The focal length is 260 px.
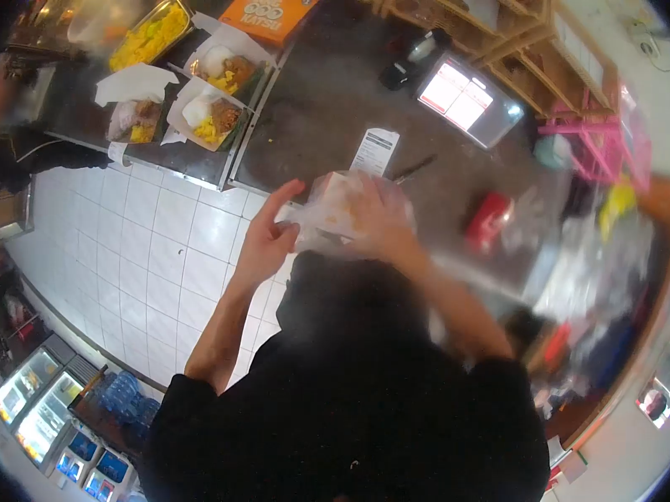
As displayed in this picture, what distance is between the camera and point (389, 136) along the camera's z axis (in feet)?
1.865

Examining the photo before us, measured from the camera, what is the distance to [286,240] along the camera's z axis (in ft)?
1.210

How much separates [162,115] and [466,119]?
0.763 m

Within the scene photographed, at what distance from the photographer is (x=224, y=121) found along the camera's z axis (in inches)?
19.74

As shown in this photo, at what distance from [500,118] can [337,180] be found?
0.461 meters

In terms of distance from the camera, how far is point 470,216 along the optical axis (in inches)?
26.38

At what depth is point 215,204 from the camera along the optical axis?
1394 mm

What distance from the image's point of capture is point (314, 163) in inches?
23.42

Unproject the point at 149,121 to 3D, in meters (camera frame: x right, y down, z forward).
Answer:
(-0.478, -0.331, 0.472)

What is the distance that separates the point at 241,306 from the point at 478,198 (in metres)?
0.663

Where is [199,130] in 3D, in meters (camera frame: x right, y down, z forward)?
(-0.332, -0.294, 0.518)

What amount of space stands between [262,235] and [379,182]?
0.844 feet

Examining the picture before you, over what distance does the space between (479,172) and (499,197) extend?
0.105 meters

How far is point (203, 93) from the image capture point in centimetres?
46.6

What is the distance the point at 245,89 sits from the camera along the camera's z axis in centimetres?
50.6

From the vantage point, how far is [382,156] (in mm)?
586

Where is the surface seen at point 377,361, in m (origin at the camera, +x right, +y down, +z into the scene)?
(0.071, 0.185, 0.402)

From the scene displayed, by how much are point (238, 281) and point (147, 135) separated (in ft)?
1.687
